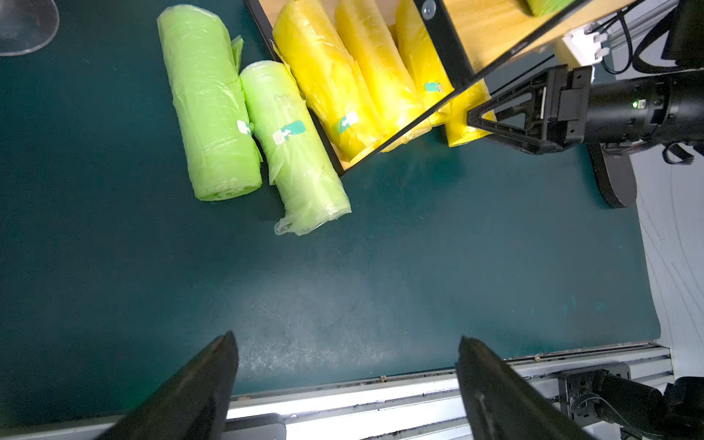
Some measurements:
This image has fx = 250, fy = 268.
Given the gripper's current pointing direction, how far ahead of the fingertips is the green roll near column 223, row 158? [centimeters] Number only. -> 11.7
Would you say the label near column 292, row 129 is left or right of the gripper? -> left
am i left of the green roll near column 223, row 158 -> Nope.
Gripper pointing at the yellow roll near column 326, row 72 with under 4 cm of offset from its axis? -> Nope.
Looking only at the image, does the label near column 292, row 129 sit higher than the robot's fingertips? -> Yep.
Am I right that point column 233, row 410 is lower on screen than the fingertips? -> Yep.
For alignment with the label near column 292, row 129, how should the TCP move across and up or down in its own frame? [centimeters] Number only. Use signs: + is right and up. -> -4.6, 5.3
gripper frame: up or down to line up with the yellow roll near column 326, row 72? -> up
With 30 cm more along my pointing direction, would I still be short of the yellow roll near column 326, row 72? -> Nope.
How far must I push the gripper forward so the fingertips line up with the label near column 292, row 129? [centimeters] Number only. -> 14.9
